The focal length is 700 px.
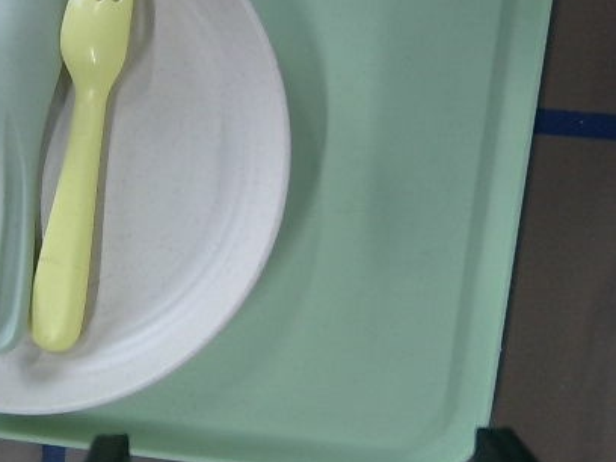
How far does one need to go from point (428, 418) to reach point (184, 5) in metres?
0.189

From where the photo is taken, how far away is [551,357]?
29.1 centimetres

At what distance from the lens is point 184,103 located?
0.269 metres

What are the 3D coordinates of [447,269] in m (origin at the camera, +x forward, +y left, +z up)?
(0.281, -0.054, -0.015)

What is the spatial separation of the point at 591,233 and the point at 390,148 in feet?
0.279

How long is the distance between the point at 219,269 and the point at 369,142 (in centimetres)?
7.7

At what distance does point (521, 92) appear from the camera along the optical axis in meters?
0.272

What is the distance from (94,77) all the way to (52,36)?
2.2cm

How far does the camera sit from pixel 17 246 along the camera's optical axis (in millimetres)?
269

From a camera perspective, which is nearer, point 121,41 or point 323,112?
point 121,41

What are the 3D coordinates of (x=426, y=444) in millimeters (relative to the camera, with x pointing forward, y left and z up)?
(288, -47, -85)

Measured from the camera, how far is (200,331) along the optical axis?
0.853 feet

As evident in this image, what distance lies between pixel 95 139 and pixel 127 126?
0.046ft

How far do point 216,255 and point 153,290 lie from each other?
30 millimetres

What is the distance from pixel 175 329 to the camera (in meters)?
0.265

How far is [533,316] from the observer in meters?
0.289

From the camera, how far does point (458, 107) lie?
10.83 inches

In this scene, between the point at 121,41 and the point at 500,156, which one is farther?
the point at 500,156

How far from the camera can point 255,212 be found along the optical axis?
262mm

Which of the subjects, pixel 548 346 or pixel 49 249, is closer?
pixel 49 249

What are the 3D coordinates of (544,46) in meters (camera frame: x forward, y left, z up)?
(0.269, -0.088, 0.069)
